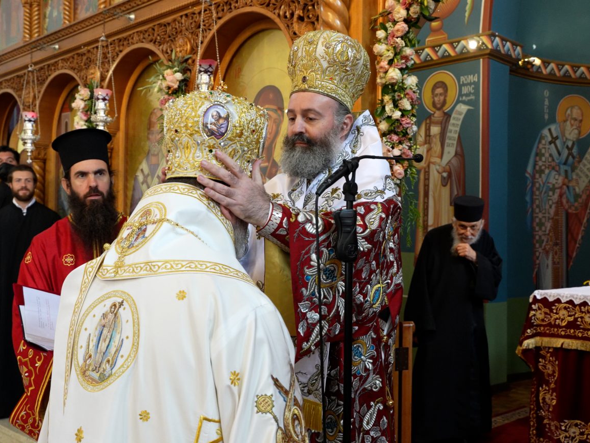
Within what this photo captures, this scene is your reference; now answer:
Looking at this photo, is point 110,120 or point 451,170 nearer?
point 110,120

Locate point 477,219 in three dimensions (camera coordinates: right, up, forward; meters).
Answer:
(1.34, 0.01, 4.99)

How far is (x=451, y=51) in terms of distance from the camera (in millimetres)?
7291

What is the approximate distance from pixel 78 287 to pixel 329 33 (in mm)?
1586

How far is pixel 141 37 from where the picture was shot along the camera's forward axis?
21.5 ft

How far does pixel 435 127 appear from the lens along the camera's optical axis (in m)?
7.53

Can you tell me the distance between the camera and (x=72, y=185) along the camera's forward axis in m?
3.55

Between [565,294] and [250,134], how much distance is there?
3064 mm

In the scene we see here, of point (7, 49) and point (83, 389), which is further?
point (7, 49)

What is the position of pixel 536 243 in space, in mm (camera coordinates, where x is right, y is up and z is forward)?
(2852, -257, 7994)

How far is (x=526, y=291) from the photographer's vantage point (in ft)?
26.0

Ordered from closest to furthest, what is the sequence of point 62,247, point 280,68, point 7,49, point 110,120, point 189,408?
point 189,408 < point 62,247 < point 280,68 < point 110,120 < point 7,49

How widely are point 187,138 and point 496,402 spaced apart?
18.5 ft

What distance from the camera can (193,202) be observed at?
1.70 m

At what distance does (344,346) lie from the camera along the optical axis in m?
2.07

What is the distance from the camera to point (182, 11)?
598 centimetres

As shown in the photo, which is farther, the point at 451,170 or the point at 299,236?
the point at 451,170

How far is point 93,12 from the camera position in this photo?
7594 mm

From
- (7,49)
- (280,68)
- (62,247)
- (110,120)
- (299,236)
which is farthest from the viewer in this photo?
(7,49)

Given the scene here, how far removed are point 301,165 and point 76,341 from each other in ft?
3.98

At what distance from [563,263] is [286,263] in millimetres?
6638

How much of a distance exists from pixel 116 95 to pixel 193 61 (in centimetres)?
157

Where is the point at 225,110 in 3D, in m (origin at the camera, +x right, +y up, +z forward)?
(-0.19, 0.30, 1.84)
